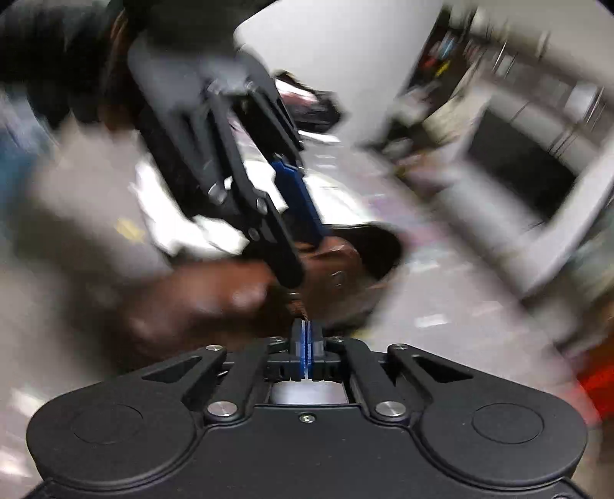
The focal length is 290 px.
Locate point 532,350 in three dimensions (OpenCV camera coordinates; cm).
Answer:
(40.2, 17.2, 37.3)

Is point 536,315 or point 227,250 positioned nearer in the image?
point 227,250

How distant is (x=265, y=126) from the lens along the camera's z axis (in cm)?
15.6

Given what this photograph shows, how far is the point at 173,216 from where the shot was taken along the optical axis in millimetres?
265

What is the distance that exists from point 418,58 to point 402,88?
36.0cm

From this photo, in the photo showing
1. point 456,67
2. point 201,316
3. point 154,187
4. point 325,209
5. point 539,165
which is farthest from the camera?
point 456,67

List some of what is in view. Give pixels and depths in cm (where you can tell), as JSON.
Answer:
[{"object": "brown lace", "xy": [302, 311]}, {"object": "shoe", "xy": [338, 264], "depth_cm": 16.4}]

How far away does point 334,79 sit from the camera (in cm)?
200.7

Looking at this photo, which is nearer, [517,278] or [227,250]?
[227,250]

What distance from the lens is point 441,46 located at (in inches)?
72.71

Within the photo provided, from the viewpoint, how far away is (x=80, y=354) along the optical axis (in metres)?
0.13

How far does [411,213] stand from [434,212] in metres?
1.58

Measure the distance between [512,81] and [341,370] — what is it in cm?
265.8

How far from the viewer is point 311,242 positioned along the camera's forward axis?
176 millimetres

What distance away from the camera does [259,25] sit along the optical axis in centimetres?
147.6

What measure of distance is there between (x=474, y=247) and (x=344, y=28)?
1918 mm

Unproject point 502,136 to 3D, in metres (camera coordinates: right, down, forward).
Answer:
(1.597, -0.970, 1.797)

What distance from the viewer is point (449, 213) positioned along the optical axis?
209.5 centimetres
